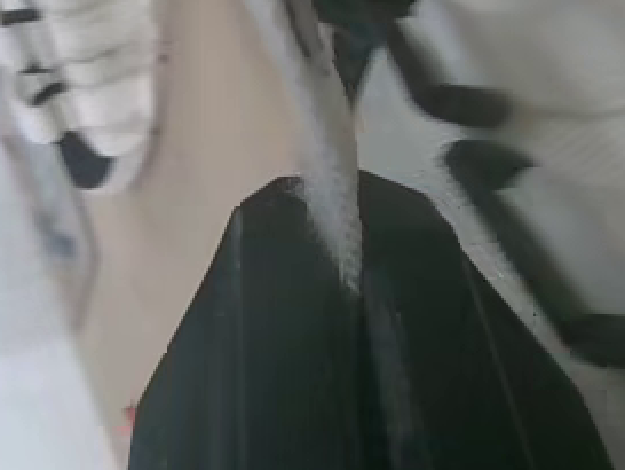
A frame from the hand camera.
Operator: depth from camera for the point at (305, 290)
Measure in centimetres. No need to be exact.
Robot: 7
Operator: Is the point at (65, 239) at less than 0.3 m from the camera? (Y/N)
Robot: N.
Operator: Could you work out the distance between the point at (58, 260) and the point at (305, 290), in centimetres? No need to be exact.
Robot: 60
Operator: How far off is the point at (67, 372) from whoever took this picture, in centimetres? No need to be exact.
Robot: 72
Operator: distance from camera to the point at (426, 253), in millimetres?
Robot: 72
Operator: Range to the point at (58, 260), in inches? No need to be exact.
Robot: 25
